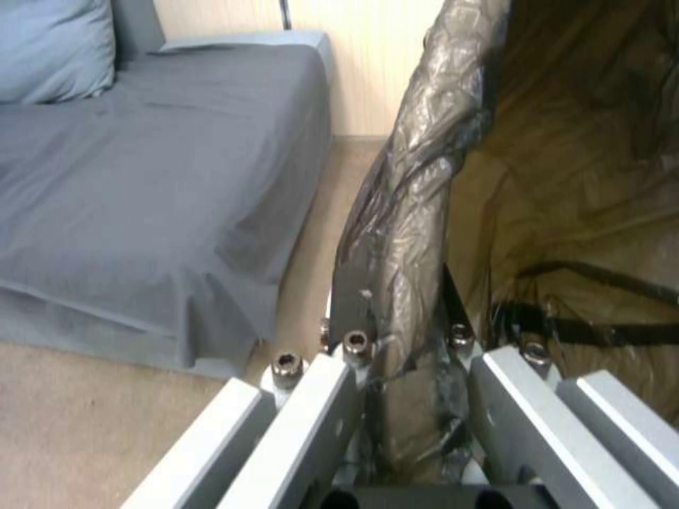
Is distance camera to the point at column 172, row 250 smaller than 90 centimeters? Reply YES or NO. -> YES
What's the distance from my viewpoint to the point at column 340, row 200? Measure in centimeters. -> Roughly 101.3 centimeters.
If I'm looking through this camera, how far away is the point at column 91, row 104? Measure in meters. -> It's roughly 0.850 meters from the lens.
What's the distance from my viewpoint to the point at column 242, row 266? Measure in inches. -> That's 22.0 inches.
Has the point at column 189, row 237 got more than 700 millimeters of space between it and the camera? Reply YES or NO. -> NO
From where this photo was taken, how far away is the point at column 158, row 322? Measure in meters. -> That's 0.530 meters.
